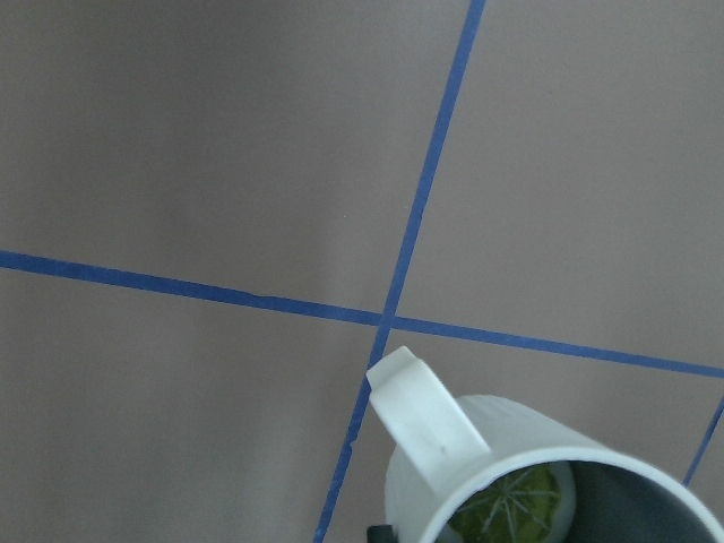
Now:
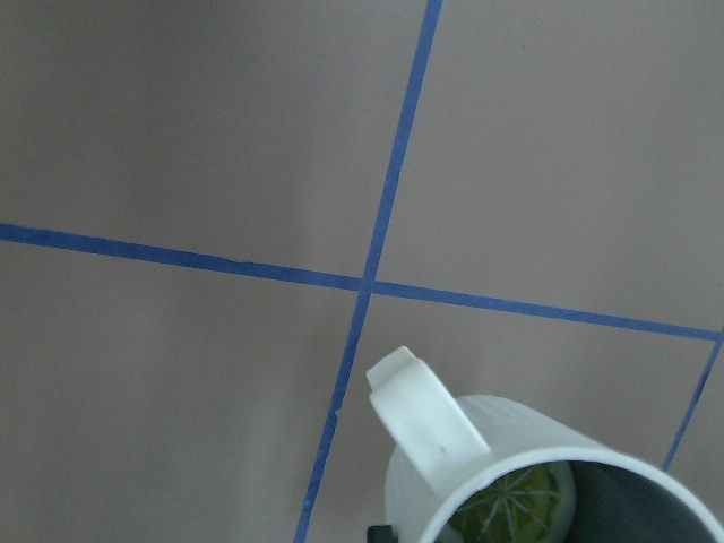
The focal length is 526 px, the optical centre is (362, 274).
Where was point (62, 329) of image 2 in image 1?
[91, 359]
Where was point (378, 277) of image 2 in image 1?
[398, 313]
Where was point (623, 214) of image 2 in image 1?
[642, 254]
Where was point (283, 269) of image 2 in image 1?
[305, 304]
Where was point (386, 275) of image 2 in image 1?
[406, 311]
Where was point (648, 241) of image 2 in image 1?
[666, 281]
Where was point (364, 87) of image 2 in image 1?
[391, 130]
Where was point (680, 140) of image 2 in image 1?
[701, 183]
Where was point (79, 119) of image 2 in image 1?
[116, 159]
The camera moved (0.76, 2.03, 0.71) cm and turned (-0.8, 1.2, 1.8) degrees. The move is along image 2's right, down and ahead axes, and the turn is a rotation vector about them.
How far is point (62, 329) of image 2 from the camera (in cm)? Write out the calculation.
Same point in image 1: (91, 359)
Lens distortion: small
With the camera's turn undone = (91, 359) rotated by (0.8, -1.2, -1.8) degrees = (80, 361)
Shift in y = 361 − 329 = 32 px
Pixels from centre = 361 − 274 = 87 px
Depth = (focal length × move down − pixels from centre × move ahead) / shift = (526 × 2.03 − 87 × 0.71) / 32 = (1067.78 − 61.77) / 32 = 1006.01 / 32 = 31.4 cm
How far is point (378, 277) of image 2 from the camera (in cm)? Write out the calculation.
Same point in image 1: (398, 313)
Lens distortion: small
With the camera's turn undone = (398, 313) rotated by (0.8, -1.2, -1.8) degrees = (388, 305)
Shift in y = 305 − 277 = 28 px
Pixels from centre = 305 − 274 = 31 px
Depth = (focal length × move down − pixels from centre × move ahead) / shift = (526 × 2.03 − 31 × 0.71) / 28 = (1067.78 − 22.01) / 28 = 1045.77 / 28 = 37.3 cm
